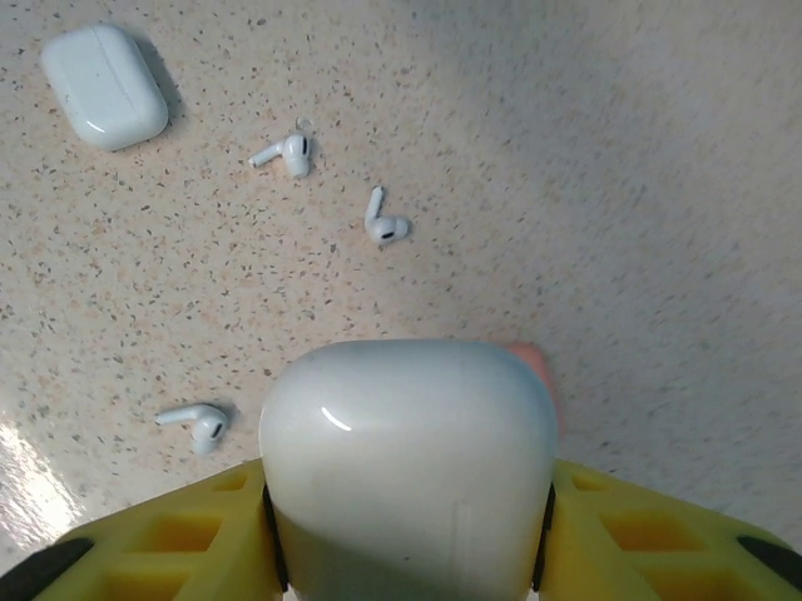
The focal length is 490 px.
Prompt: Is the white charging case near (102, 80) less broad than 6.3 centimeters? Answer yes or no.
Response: yes

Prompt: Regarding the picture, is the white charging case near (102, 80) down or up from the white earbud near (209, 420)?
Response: up

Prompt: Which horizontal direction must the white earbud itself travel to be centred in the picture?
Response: right

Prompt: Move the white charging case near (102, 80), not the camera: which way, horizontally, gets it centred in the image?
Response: right

